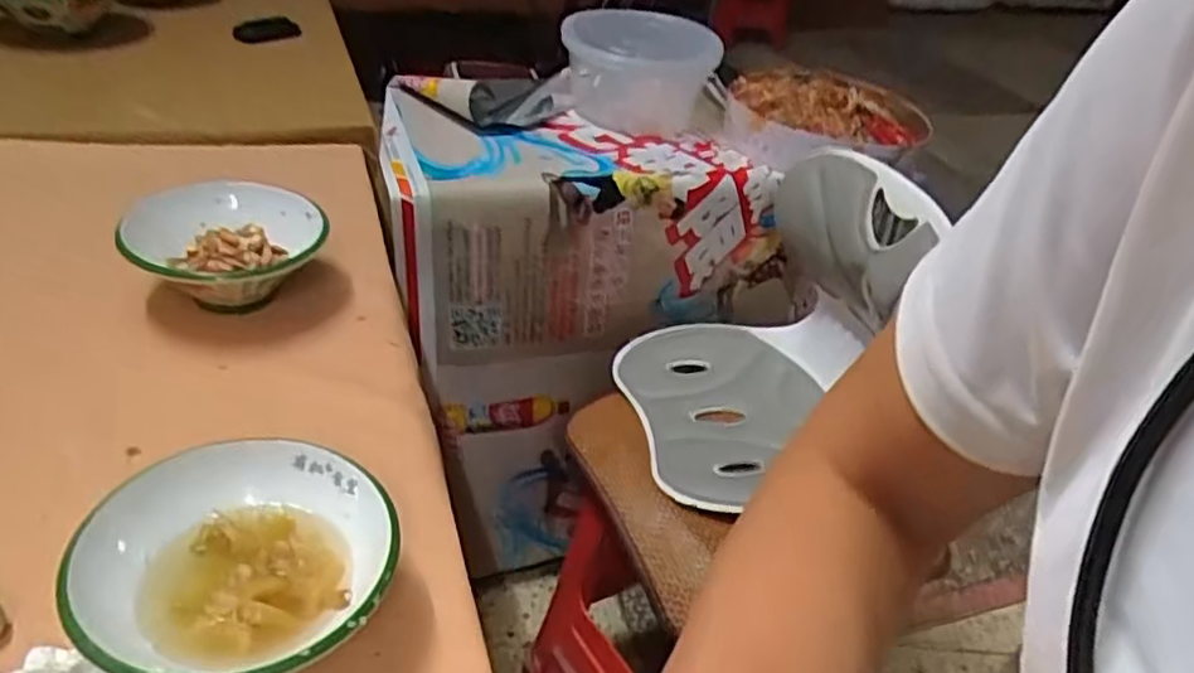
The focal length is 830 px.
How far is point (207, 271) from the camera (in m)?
0.81
